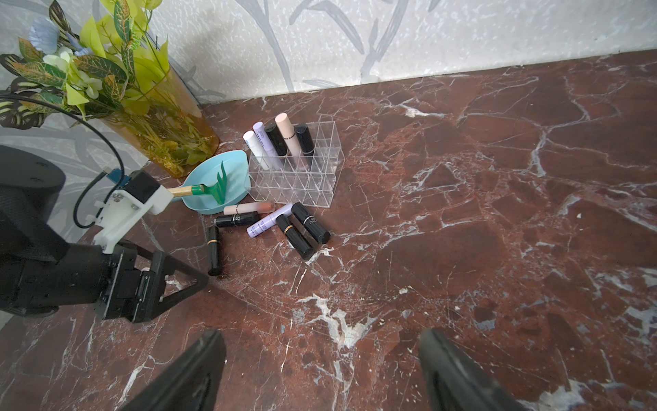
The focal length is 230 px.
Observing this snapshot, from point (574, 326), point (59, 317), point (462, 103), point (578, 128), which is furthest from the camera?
point (59, 317)

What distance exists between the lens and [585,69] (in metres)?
0.341

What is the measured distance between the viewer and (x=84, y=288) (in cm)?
22.8

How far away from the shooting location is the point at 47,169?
197 mm

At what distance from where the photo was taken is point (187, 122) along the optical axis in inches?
20.01

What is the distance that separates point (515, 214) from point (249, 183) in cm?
40.4

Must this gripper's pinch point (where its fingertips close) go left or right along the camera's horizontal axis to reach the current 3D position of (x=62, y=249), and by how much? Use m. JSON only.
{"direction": "left", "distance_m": 0.249}

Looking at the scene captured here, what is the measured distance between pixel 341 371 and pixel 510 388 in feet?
0.475

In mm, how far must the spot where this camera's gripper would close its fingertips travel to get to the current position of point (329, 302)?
191

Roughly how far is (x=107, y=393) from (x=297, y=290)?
0.282 m

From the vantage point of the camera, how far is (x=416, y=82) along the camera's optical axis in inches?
17.68

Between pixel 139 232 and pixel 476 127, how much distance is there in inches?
25.14

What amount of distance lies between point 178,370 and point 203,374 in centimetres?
1.2

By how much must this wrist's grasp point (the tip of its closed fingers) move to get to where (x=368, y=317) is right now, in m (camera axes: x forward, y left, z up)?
(0.160, -0.052, -0.063)

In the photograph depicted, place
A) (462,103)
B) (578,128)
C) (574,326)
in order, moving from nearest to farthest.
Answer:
(574,326) → (578,128) → (462,103)

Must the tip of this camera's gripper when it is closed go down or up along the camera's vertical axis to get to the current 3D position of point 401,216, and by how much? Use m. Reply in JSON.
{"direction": "up", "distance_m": 0.039}

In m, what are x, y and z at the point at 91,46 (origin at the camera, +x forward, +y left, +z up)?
(0.403, 0.400, 0.261)

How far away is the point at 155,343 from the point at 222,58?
2.083 ft

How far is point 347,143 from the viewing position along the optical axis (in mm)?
420

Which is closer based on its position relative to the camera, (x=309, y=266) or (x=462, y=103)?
(x=309, y=266)

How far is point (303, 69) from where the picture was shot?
1.885ft

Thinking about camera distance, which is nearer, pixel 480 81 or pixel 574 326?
pixel 574 326

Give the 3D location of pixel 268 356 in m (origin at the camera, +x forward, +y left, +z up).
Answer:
(0.265, 0.059, -0.160)

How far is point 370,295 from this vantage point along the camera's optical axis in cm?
26.7

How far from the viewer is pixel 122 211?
26.9cm

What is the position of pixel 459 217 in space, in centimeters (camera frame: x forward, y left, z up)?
(28.3, -17.0, -1.2)

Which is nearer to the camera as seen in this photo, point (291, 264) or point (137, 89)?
point (291, 264)
